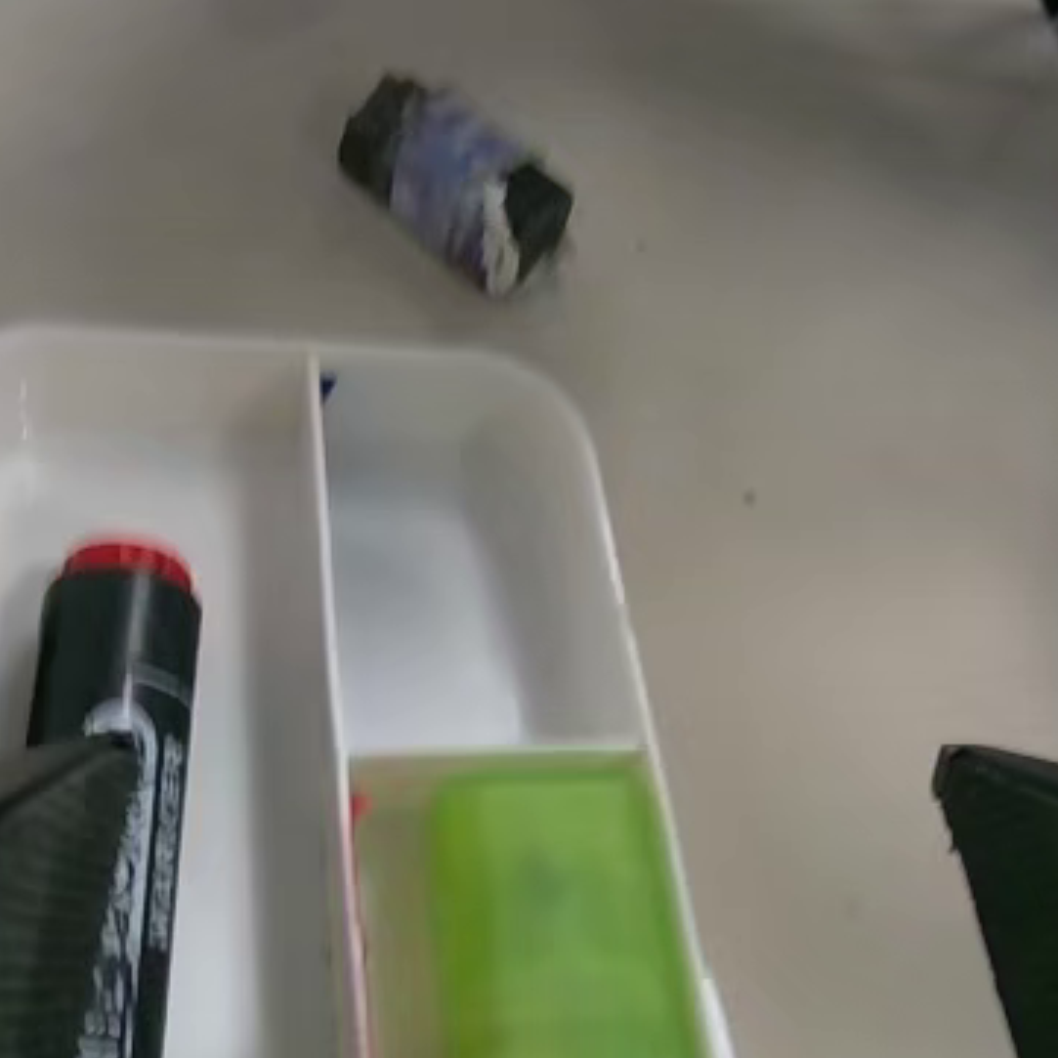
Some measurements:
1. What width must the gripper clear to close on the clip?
22mm
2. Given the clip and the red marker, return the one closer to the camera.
the red marker
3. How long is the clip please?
42mm
